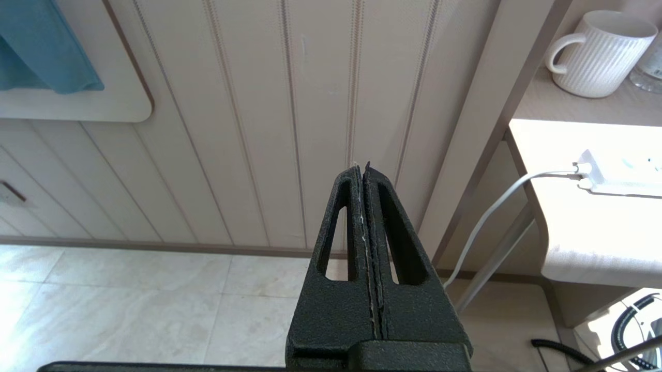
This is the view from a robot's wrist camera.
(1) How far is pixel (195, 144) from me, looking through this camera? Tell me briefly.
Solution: Relative to the camera, pixel (195, 144) sits at a depth of 86.3 centimeters.
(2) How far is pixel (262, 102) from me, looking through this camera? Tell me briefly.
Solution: Relative to the camera, pixel (262, 102) sits at a depth of 74.0 centimeters.
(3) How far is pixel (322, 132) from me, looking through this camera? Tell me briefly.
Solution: Relative to the camera, pixel (322, 132) sits at a depth of 78.5 centimeters.
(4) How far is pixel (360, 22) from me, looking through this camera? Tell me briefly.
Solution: Relative to the camera, pixel (360, 22) sits at a depth of 58.5 centimeters.
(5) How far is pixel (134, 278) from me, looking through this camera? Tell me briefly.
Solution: Relative to the camera, pixel (134, 278) sits at a depth of 122.7 centimeters.
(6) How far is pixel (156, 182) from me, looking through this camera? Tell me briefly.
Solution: Relative to the camera, pixel (156, 182) sits at a depth of 100.0 centimeters.
